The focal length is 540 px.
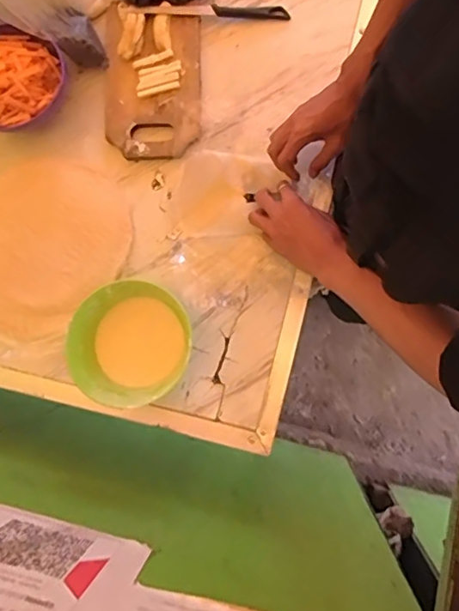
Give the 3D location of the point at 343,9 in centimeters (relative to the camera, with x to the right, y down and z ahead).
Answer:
(16.9, -44.5, 74.9)

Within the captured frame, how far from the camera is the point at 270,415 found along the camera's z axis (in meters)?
0.741

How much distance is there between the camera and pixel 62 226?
0.771 metres

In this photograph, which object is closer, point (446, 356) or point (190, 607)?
point (446, 356)

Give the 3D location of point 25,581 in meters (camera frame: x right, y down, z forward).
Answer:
(-0.170, 0.230, 0.532)

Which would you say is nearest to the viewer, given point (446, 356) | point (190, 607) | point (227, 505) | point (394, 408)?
point (446, 356)

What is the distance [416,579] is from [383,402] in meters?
0.553

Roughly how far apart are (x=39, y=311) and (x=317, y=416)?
2.852ft

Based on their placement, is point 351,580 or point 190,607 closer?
point 190,607

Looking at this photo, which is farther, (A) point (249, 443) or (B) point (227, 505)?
(B) point (227, 505)

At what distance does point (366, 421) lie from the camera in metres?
1.429

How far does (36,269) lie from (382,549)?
612mm

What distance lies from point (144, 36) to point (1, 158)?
10.49 inches

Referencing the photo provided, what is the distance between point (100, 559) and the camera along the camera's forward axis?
1.957 ft

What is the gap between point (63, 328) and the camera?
0.767 meters

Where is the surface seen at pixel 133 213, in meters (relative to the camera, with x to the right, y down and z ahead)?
(-0.132, -0.132, 0.769)

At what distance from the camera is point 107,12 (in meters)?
0.781

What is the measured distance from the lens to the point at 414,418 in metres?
1.408

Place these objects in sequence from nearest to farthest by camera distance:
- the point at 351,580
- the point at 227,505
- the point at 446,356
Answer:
the point at 446,356 → the point at 351,580 → the point at 227,505

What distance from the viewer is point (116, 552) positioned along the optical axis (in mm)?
620

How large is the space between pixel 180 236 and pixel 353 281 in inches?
11.20

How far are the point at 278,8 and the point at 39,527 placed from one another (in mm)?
726

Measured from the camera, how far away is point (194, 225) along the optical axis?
758 mm
